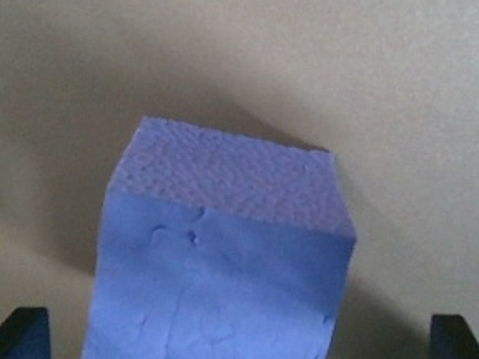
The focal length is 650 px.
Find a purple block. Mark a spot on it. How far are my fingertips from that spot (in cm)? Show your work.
Where the fingertips would meet: at (240, 347), depth ≈ 16.4 cm
Purple block: at (227, 241), depth ≈ 14.7 cm
Ahead = object depth - fingertip depth = 14.7 - 16.4 = -1.7 cm
Right of the fingertips ≈ -0.2 cm
Down from the fingertips ≈ -3.1 cm
Distance = √(ahead² + right² + down²) = √((-1.7)² + (-0.2)² + (-3.1)²) = 3.5 cm
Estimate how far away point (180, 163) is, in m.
0.167
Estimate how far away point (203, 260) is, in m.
0.148
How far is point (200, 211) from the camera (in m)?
0.146
